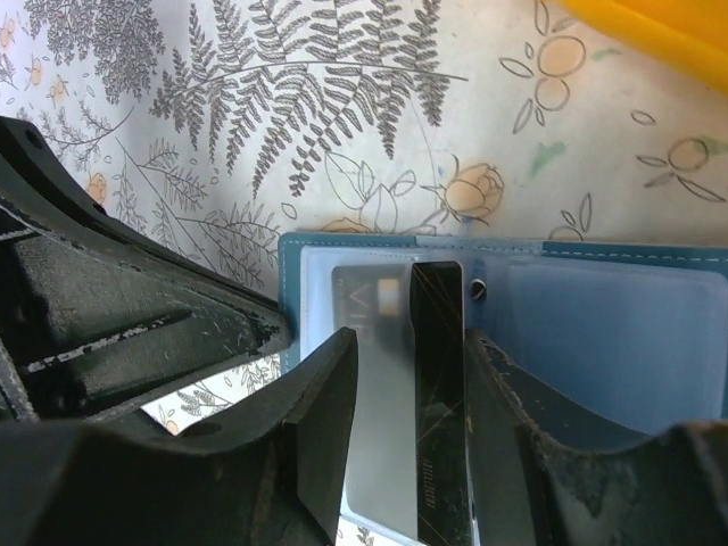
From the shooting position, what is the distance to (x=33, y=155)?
0.18m

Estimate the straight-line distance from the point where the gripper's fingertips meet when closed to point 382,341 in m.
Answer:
0.01

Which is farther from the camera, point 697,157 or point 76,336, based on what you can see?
point 76,336

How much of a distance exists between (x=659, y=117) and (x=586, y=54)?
0.086ft

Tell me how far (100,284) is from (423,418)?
0.360 feet

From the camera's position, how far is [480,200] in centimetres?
14.7

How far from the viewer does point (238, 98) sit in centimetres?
20.8

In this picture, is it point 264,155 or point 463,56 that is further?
point 264,155

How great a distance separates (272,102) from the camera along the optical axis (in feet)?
0.64

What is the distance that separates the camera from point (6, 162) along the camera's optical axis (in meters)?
0.16

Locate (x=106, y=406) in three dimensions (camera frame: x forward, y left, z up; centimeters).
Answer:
(16.4, 8.2, -4.3)

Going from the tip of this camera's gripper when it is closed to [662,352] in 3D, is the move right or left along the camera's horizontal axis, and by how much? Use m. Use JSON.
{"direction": "right", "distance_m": 0.061}

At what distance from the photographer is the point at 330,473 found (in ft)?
0.33

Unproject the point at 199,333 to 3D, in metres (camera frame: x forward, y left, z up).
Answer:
(0.172, 0.055, -0.021)

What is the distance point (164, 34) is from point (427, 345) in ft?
0.63

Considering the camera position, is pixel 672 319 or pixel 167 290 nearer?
pixel 672 319

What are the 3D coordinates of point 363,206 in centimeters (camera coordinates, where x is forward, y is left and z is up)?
(17.4, 0.0, 2.3)

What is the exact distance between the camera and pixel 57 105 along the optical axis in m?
0.30

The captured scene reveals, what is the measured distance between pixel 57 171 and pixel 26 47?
0.18 m

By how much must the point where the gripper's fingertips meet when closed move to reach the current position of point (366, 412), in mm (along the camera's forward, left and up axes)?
(18, 12, -27)

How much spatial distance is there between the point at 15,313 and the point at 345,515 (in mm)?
126

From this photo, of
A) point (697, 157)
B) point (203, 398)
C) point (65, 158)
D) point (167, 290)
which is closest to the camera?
point (697, 157)

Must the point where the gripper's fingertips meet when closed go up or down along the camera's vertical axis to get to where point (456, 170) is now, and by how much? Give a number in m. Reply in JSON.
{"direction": "up", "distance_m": 0.052}

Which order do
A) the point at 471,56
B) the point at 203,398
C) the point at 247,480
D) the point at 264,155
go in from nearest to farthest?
1. the point at 247,480
2. the point at 471,56
3. the point at 264,155
4. the point at 203,398

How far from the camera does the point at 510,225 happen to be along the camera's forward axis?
14.2 cm

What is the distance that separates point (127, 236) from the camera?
184 mm

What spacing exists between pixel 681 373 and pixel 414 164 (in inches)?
3.86
